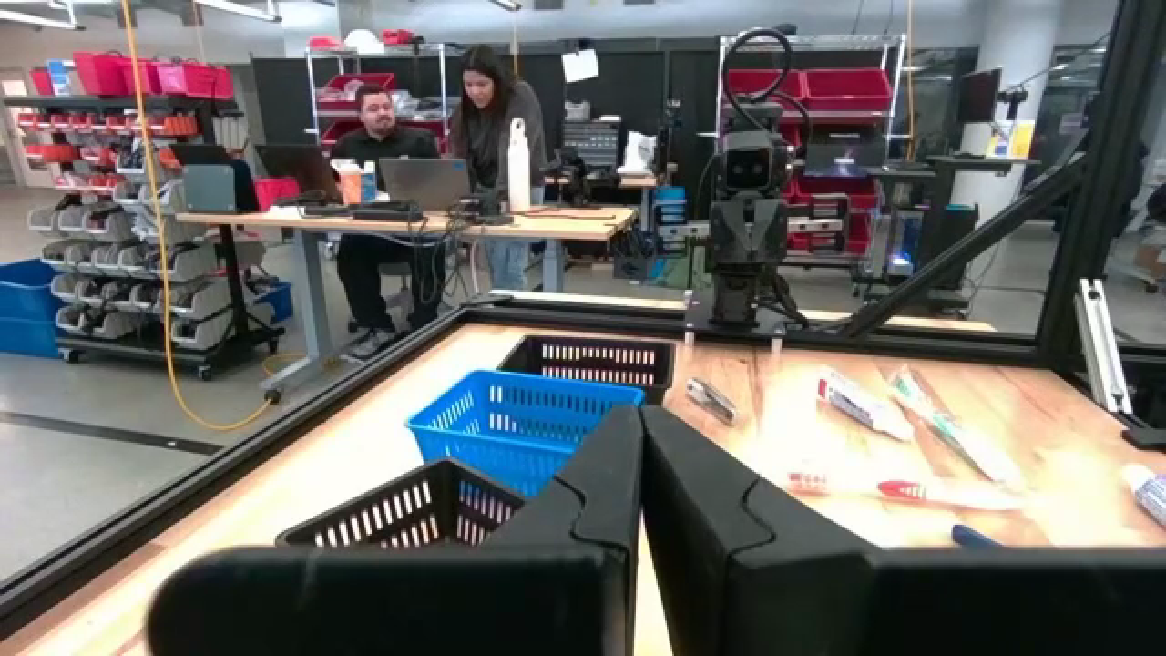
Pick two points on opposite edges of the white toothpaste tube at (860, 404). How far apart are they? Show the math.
True span ~ 9.6 cm
Edges: (820, 380), (912, 435)
Span in the image = sqrt((912 - 820)**2 + (435 - 380)**2) = 107 px
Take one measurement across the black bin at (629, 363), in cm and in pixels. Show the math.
True span ~ 16.1 cm
Edges: (506, 358), (671, 374)
Span in the image = sqrt((671 - 506)**2 + (374 - 358)**2) = 166 px
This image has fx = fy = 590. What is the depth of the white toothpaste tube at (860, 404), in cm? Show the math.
Depth = focal length * true span / span in the image = 590 * 9.6 / 107 = 52.9 cm
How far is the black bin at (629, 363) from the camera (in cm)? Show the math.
Depth = focal length * true span / span in the image = 590 * 16.1 / 166 = 57.2 cm
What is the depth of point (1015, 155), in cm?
320.0
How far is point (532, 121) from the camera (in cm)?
254.7
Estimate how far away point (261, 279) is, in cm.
307.2
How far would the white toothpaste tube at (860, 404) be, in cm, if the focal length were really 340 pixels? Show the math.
Depth = focal length * true span / span in the image = 340 * 9.6 / 107 = 30.5 cm
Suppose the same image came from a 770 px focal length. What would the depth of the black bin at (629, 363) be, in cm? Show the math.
Depth = focal length * true span / span in the image = 770 * 16.1 / 166 = 74.7 cm
